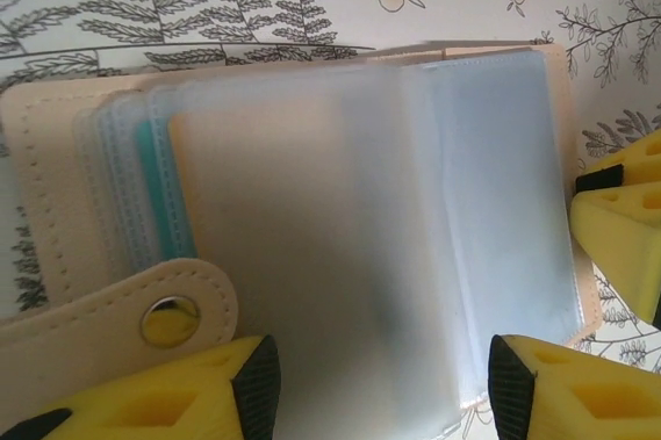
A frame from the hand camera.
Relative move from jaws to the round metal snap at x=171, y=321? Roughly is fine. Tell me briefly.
Looks like 40mm left, 14mm up and 5mm back.
